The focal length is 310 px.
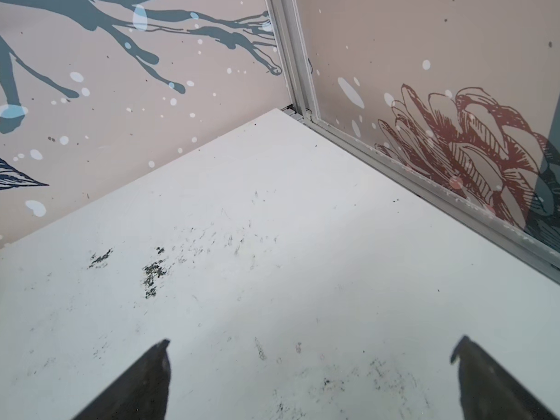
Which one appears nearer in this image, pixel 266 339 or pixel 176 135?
pixel 266 339

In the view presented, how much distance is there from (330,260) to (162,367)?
0.757ft

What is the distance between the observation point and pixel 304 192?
0.393 m

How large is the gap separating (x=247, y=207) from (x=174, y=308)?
134 mm

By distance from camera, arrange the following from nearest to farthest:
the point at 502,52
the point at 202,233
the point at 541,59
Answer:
the point at 541,59 → the point at 502,52 → the point at 202,233

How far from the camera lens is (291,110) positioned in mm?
605

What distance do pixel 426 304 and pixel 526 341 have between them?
0.071m

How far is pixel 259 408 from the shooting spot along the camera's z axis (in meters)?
0.243

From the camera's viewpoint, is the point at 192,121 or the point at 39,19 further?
the point at 192,121

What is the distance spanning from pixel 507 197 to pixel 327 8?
0.323 m

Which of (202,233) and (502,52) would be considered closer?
(502,52)

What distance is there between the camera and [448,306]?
246 millimetres

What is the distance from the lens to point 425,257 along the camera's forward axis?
0.281 meters

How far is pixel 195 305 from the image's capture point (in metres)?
0.324

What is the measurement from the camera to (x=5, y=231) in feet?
1.644

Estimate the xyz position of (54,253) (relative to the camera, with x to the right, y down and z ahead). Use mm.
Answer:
(-291, 51, 448)

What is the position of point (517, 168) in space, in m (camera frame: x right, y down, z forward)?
(0.234, -0.038, 0.276)

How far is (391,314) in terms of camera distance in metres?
0.257

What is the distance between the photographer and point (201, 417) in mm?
252

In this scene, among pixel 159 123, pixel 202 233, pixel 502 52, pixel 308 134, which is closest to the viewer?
pixel 502 52

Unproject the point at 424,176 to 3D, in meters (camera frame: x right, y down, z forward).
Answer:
(0.202, -0.043, 0.407)

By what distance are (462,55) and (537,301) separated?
0.681ft

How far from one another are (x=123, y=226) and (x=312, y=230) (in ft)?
0.870
